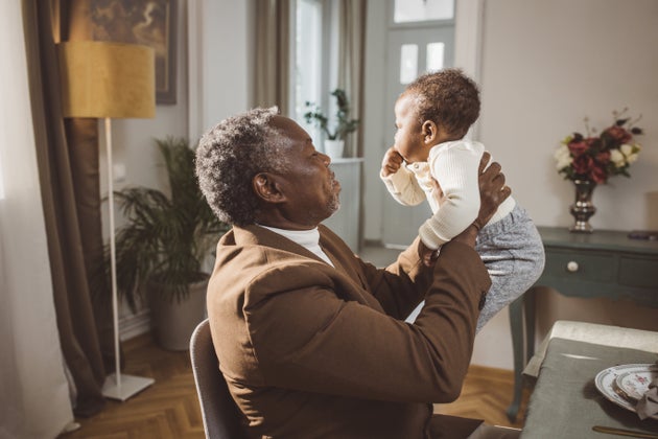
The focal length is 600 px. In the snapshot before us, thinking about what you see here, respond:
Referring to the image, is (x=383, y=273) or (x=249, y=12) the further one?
(x=249, y=12)

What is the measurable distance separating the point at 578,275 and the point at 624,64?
1079 millimetres

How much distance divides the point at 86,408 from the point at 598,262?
7.90 feet

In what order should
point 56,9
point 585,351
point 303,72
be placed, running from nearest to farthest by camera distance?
point 585,351 → point 56,9 → point 303,72

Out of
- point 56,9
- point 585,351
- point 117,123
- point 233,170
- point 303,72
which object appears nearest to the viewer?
point 233,170

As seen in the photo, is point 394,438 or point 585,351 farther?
point 585,351

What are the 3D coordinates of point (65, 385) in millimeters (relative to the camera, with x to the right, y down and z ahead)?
(-1158, 727, 2623)

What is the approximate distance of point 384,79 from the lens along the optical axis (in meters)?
5.80

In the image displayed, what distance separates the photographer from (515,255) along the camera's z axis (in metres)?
1.50

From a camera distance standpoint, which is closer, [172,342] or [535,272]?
[535,272]

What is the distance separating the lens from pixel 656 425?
38.1 inches

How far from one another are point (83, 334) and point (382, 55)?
13.0 ft

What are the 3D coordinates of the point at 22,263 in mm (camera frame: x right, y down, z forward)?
(-1252, 181, 2439)

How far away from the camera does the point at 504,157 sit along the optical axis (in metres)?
3.12

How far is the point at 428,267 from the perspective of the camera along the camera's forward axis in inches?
54.9

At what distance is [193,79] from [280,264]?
3115mm

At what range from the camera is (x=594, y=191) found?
9.78 feet

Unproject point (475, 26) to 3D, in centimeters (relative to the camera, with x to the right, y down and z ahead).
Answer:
(75, -98, 304)

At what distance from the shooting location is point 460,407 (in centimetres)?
294

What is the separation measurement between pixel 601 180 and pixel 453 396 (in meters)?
2.07

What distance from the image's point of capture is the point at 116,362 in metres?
2.99

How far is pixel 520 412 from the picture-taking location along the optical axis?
9.54 ft

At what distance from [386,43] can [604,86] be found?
3110 mm
